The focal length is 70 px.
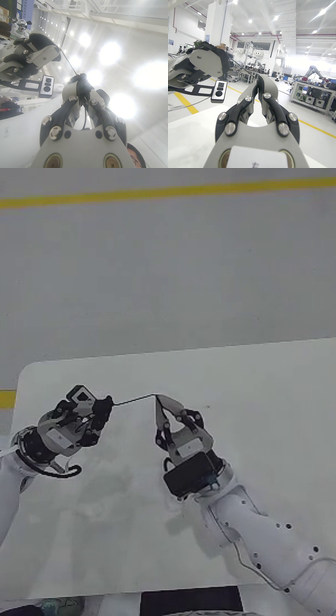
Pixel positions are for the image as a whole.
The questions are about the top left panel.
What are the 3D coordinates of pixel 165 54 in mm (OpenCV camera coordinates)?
(3205, -1148, 2778)

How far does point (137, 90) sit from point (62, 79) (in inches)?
181.70

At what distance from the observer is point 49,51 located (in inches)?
4.56

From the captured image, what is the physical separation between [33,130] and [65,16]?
6822 mm

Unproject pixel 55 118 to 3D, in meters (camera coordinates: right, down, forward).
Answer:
(-0.027, 0.033, 0.070)

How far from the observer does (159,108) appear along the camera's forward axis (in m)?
3.239

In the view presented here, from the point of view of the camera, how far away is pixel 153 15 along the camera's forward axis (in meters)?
2.581

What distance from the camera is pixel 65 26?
5.040 metres

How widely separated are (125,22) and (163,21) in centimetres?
130.8

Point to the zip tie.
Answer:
(68, 61)

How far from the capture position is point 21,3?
3724 mm

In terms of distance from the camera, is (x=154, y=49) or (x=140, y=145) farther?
(x=140, y=145)

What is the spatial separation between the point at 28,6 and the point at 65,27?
84.77 inches

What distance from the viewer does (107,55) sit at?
3.948 meters

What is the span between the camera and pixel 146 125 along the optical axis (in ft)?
11.774

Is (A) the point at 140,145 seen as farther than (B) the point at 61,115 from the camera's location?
Yes

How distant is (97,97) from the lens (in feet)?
0.316

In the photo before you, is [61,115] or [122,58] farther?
[122,58]
